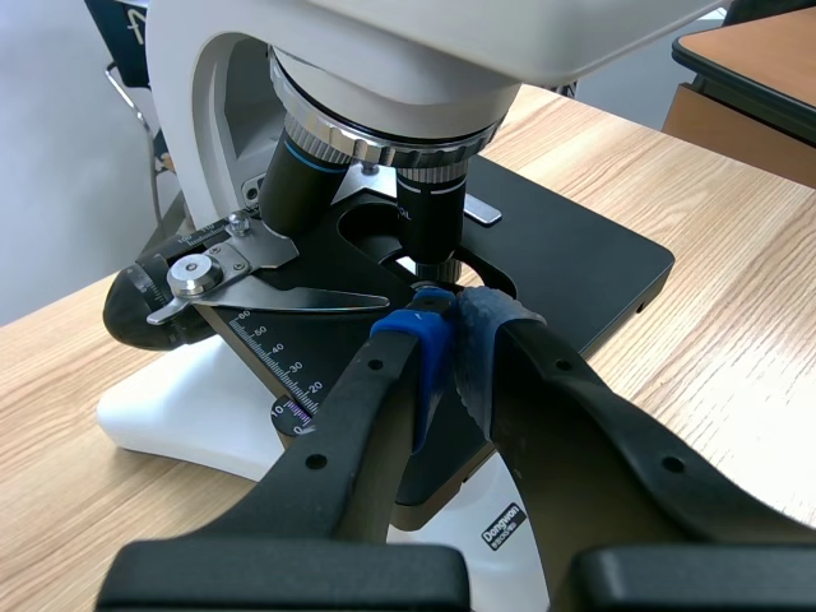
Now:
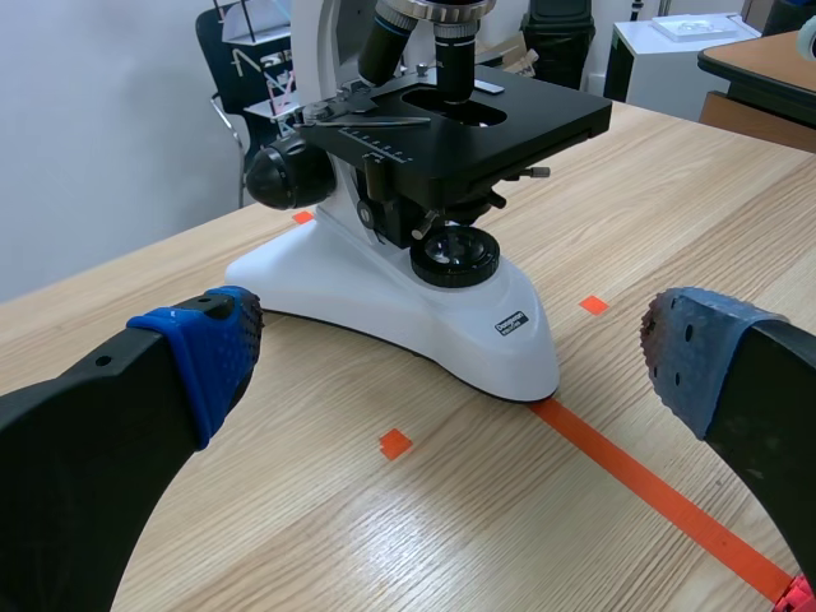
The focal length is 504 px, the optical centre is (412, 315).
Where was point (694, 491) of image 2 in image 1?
out of view
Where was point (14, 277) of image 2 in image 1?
out of view
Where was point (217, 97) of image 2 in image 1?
[113, 68]
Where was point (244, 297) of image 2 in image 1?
on the gripper
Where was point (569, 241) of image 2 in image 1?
hidden
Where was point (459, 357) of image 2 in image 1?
hidden
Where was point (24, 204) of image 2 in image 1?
out of view
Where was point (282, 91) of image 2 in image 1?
hidden
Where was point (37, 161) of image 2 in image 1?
out of view
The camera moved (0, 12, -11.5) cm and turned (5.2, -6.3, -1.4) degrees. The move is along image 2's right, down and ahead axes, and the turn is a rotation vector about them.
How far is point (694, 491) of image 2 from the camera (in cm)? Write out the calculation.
Match in image 1: out of view, so can't triangulate
Depth ≈ 30.0 cm
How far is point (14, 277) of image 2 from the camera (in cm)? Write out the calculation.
Match in image 1: out of view, so can't triangulate
Depth ≈ 119.4 cm
